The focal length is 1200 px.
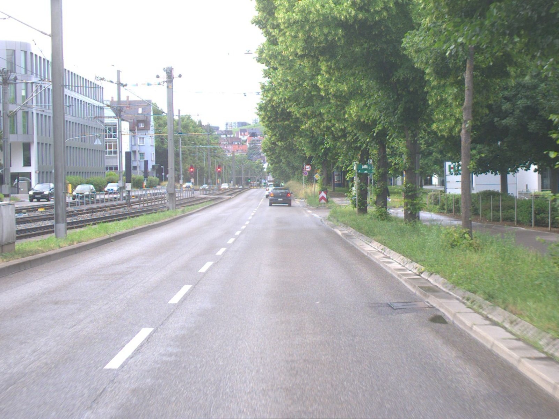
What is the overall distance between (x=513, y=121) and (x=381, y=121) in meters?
4.46

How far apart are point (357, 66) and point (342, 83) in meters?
4.86

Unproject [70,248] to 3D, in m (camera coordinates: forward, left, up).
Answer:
(27.58, 4.81, -0.89)

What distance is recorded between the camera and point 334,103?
42204 millimetres

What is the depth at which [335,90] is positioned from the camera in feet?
133

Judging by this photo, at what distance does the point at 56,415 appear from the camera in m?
8.06

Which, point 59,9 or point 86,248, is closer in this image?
point 86,248

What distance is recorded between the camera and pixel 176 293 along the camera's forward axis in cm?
1729

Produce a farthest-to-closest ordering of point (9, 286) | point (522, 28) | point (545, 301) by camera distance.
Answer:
1. point (9, 286)
2. point (522, 28)
3. point (545, 301)

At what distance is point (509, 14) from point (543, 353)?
15.7 ft

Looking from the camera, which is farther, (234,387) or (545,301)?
(545,301)

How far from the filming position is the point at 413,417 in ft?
26.4

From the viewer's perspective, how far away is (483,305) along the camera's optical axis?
14.1 metres

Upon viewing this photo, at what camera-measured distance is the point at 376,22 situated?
30.6 meters

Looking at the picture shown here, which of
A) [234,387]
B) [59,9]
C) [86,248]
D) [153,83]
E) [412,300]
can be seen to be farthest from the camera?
[153,83]

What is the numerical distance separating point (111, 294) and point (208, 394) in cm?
851

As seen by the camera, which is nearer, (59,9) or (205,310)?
(205,310)

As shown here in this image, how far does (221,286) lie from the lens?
18619mm

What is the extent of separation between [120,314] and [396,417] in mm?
7002

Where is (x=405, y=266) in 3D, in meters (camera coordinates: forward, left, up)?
(21.84, -2.30, -1.03)

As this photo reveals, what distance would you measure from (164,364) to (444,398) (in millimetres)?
2728

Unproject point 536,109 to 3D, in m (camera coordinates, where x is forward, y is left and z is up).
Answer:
(40.68, -8.74, 3.39)

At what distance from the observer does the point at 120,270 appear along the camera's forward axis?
21.9m
